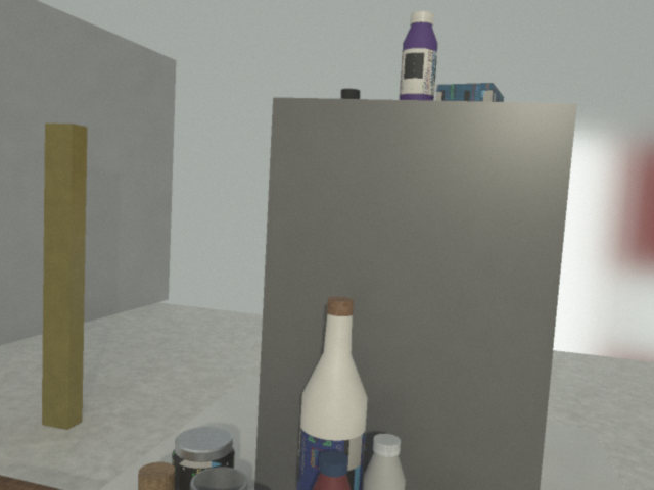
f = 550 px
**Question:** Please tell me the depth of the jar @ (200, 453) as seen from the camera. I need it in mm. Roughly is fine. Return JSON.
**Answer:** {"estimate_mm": 676}

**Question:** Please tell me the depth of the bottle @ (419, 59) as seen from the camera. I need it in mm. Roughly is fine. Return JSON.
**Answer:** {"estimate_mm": 694}

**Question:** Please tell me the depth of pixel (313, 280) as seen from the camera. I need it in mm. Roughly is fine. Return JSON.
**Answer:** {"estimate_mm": 710}

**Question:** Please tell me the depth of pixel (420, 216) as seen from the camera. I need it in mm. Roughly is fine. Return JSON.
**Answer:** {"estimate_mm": 674}

